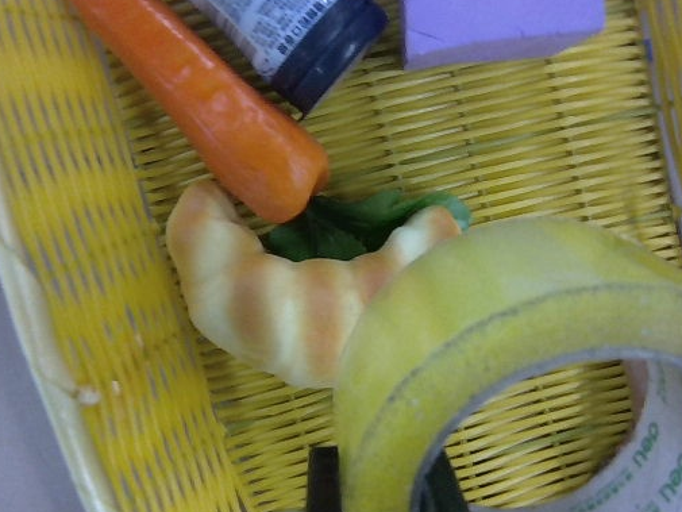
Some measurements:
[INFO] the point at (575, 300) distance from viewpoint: 120 mm
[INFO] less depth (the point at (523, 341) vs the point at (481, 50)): the point at (523, 341)
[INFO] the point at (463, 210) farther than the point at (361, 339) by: 108 mm
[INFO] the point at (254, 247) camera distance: 244 mm
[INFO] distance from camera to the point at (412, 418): 124 mm
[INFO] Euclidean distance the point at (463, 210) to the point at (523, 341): 150 mm
